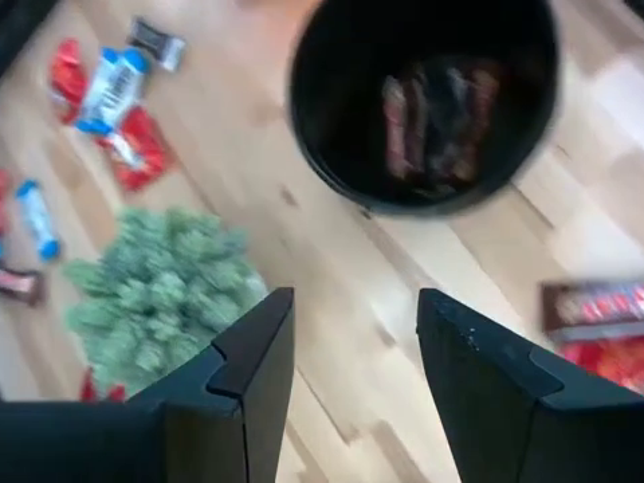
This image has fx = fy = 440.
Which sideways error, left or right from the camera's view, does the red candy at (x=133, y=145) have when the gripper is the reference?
left
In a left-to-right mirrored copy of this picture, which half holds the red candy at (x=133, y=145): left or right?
right
